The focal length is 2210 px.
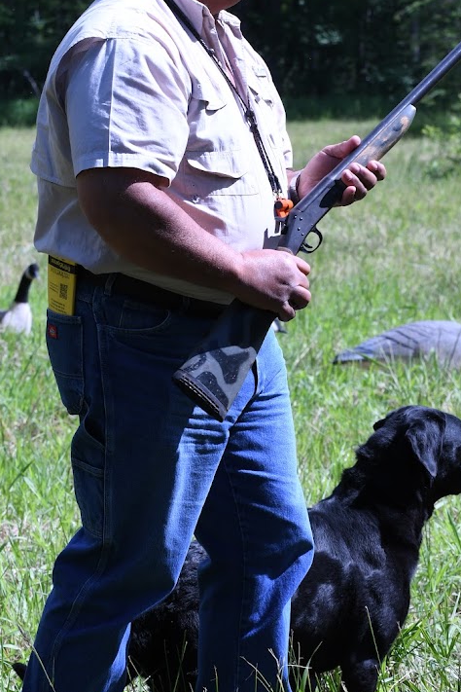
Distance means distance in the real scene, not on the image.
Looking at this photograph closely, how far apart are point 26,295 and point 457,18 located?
38.9 m

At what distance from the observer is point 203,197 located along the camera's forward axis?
16.1 feet

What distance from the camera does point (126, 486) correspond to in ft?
16.1

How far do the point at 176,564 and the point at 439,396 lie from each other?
6.17m

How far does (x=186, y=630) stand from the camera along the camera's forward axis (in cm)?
622

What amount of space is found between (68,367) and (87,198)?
0.55 meters

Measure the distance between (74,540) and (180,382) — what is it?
2.19 feet

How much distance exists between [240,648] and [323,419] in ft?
16.0

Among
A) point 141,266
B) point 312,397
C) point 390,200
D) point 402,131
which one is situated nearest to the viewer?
point 141,266

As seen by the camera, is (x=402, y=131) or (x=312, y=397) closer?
(x=402, y=131)

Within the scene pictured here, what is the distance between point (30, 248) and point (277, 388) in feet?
47.7

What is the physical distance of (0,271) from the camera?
59.8ft

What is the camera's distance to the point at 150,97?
457 centimetres

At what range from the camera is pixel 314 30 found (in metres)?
78.5

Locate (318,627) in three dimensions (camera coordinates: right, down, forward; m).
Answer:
(0.25, 0.80, 6.27)

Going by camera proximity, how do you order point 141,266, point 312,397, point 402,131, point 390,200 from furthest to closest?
point 390,200
point 312,397
point 402,131
point 141,266

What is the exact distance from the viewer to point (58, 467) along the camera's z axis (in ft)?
30.3

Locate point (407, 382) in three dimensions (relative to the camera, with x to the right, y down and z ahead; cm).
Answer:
(91, 19, 1143)

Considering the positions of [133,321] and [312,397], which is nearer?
[133,321]

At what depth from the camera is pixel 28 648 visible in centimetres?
659

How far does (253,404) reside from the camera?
17.8ft

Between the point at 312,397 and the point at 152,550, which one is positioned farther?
the point at 312,397

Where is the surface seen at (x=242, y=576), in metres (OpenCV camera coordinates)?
(0.03, 0.57, 5.51)
